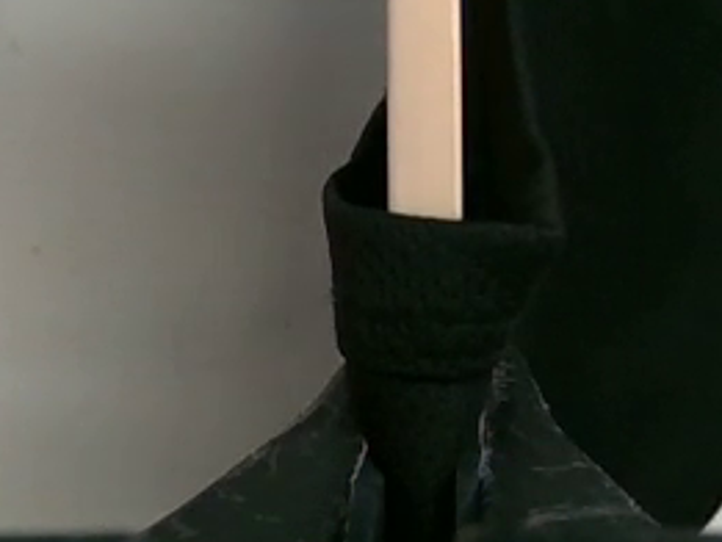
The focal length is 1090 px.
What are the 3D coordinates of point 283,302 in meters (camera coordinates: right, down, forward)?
(-0.028, 0.012, 0.419)

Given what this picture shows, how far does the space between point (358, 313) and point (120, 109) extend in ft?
1.133

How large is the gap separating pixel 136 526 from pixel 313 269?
0.112 metres

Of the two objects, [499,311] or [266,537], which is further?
[499,311]

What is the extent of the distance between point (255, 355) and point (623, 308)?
0.138m

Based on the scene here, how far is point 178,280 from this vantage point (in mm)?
417

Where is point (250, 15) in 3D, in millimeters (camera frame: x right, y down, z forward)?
(-44, -103, 441)

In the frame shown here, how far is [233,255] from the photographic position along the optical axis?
421 millimetres

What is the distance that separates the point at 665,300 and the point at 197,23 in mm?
214

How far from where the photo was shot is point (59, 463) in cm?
40.0

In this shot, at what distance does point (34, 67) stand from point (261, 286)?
0.121 metres

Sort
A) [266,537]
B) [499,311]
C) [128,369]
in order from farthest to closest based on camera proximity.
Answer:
[128,369] > [499,311] > [266,537]

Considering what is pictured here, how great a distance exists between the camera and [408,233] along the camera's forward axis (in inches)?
3.83

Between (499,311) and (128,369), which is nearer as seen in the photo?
(499,311)

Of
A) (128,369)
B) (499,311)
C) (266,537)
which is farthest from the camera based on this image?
(128,369)

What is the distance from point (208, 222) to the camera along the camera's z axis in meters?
0.423

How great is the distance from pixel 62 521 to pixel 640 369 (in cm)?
21.5

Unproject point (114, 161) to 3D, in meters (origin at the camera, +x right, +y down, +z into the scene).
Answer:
(-0.092, -0.042, 0.424)

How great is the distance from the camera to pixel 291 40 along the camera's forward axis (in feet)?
1.447

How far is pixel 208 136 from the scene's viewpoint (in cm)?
43.0

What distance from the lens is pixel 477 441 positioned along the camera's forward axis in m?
0.101

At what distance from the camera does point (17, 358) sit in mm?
406

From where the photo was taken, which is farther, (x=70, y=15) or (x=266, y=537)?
(x=70, y=15)
